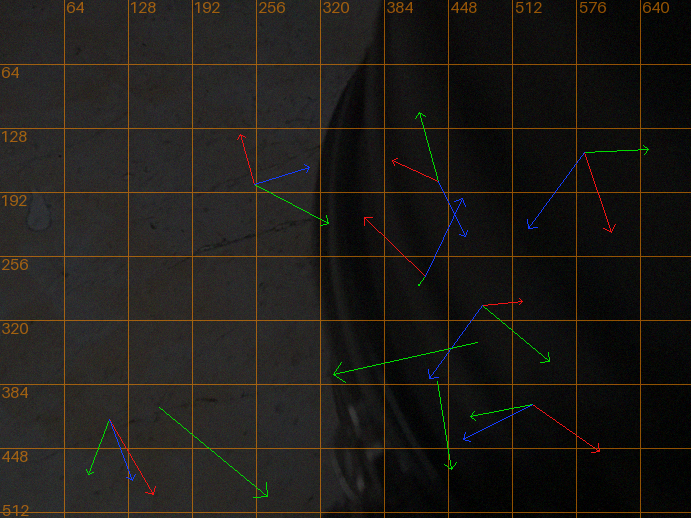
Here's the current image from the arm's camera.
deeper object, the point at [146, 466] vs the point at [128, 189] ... The point at [128, 189]
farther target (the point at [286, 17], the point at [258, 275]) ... The point at [286, 17]
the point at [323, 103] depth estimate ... 26.1 cm
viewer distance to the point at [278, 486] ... 20.1 cm
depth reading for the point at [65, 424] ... 20.4 cm
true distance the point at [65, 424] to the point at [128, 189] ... 8.2 cm
